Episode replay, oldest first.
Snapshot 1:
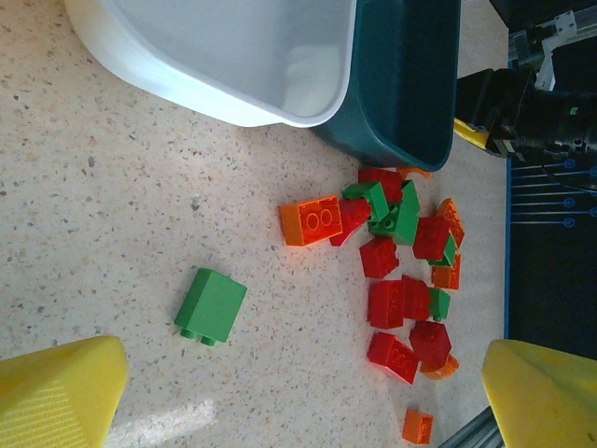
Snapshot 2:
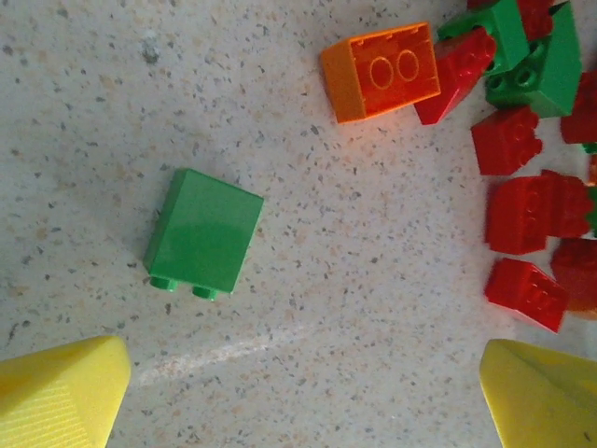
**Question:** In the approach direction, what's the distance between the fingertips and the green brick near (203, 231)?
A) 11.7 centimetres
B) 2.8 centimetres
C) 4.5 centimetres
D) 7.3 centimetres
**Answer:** C) 4.5 centimetres

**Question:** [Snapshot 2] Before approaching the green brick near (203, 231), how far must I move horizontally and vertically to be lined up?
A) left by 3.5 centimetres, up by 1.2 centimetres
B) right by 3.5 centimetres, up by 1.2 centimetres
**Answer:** A) left by 3.5 centimetres, up by 1.2 centimetres

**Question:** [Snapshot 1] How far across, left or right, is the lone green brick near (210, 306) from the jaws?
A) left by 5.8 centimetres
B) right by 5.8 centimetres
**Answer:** A) left by 5.8 centimetres

